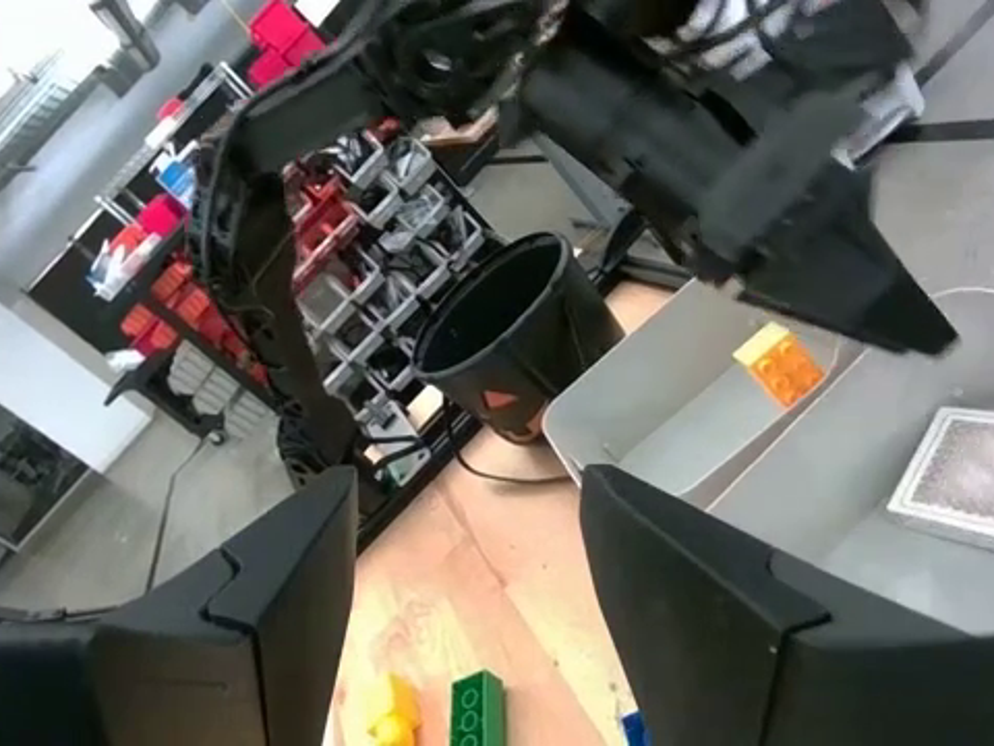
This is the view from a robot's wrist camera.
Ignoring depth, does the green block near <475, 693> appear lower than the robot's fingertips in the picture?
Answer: Yes.
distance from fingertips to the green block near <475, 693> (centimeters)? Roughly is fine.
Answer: Approximately 40 cm.
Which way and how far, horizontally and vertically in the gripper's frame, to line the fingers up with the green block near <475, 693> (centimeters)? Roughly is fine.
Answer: 4 cm to the right, 31 cm down.
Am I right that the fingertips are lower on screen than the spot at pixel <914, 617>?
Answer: No.
